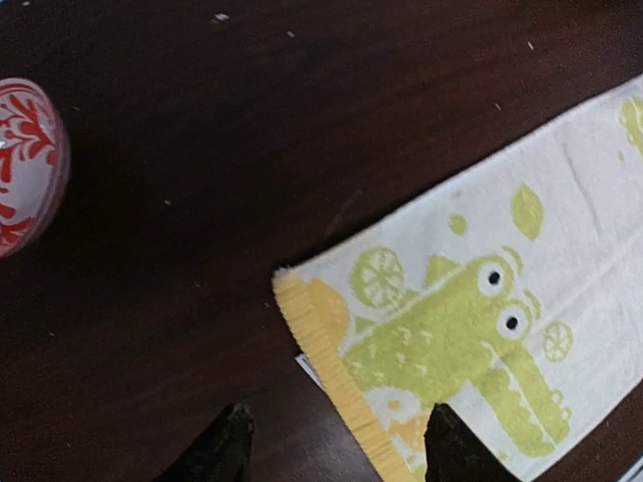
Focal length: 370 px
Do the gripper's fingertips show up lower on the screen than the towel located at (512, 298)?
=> Yes.
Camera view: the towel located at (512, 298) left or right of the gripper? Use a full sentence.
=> From the hand's current position, the towel located at (512, 298) is to the right.
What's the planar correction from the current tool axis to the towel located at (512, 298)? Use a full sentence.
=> Aligning the claw with the towel located at (512, 298) in the tool frame takes 12.1 cm right and 5.1 cm down.
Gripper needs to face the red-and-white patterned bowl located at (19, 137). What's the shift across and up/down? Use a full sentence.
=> The in-plane displacement between the gripper axis and the red-and-white patterned bowl located at (19, 137) amounts to 22.4 cm left and 6.9 cm up.
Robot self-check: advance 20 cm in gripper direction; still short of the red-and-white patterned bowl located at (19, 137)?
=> no
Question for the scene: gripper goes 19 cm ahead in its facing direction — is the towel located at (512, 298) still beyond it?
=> no
